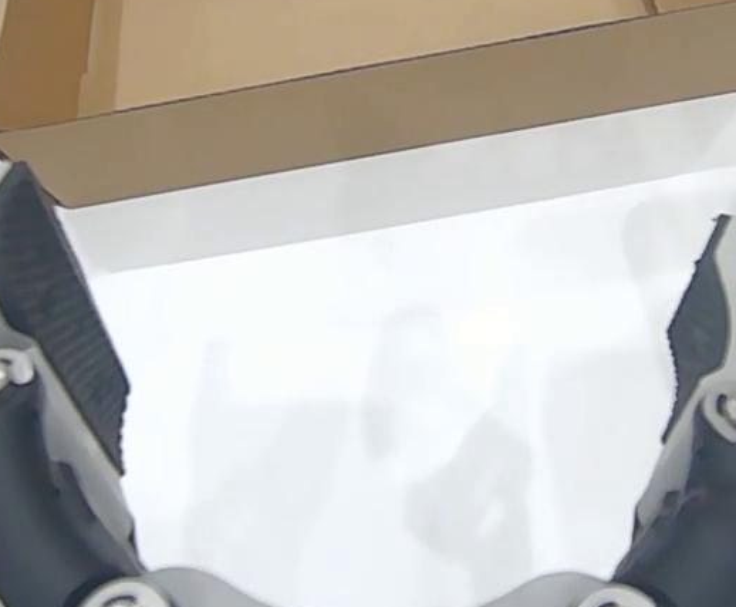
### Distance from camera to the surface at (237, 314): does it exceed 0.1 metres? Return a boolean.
True

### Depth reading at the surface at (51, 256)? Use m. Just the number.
0.101

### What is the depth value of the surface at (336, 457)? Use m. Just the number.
0.261

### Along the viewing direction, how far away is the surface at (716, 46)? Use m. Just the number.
0.263

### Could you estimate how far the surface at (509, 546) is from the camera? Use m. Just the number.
0.246

